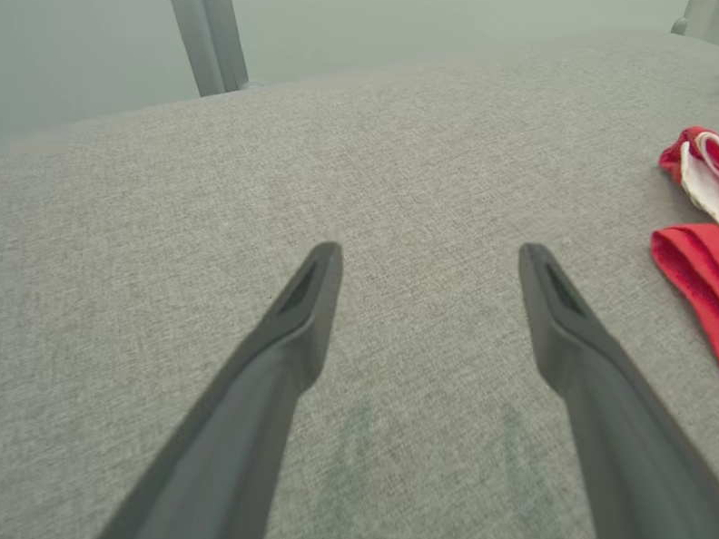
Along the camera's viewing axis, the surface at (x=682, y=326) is sixteen centimetres out.
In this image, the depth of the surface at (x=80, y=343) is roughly seventeen centimetres.
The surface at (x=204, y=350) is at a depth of sixteen centimetres.
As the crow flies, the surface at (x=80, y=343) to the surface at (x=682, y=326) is twenty-two centimetres.
